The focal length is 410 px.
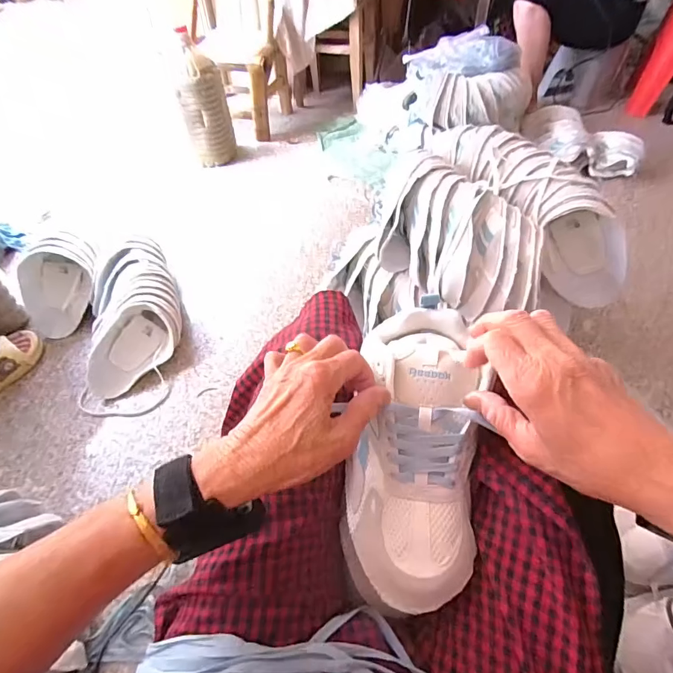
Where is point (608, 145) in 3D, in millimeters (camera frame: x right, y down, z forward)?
(867, -609, 1302)

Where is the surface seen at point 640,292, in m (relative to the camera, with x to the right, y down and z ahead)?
(0.754, -0.110, 1.014)

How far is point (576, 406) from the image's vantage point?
0.246m

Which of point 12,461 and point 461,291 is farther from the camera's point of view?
point 12,461

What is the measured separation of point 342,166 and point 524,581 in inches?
55.76

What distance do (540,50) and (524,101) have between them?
0.274 m

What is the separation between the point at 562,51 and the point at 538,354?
6.225ft

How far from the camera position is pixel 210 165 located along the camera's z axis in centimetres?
149.0

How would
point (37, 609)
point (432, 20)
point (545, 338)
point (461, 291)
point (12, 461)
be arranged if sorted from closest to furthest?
point (37, 609)
point (545, 338)
point (461, 291)
point (12, 461)
point (432, 20)

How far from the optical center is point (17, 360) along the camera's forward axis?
0.916 metres

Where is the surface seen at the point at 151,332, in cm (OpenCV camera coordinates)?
(-42.8, -0.9, 94.6)

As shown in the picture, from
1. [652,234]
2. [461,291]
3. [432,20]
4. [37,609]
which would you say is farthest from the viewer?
[432,20]

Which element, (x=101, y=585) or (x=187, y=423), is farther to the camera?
(x=187, y=423)

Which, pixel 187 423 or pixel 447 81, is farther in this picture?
pixel 447 81

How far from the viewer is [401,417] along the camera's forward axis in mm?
334

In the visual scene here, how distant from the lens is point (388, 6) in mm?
1636

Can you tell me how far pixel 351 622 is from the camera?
323mm

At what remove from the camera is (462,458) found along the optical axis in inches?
12.98

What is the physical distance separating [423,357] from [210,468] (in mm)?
187

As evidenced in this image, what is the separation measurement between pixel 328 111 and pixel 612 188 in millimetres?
1179

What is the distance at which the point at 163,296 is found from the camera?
947 millimetres

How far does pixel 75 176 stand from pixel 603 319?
172.3 centimetres

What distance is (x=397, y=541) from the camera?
0.316 m
